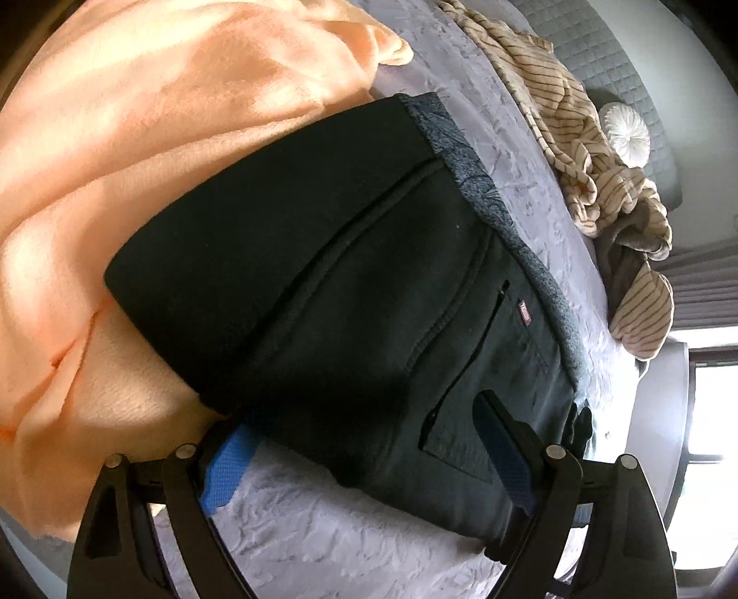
From the lens, the small red tag at (524, 314) is about 16.5 cm away.
The spot at pixel (204, 427) has a depth from the camera of 8.0 cm.
The black pants at (369, 300) sits 10.5 cm from the camera.
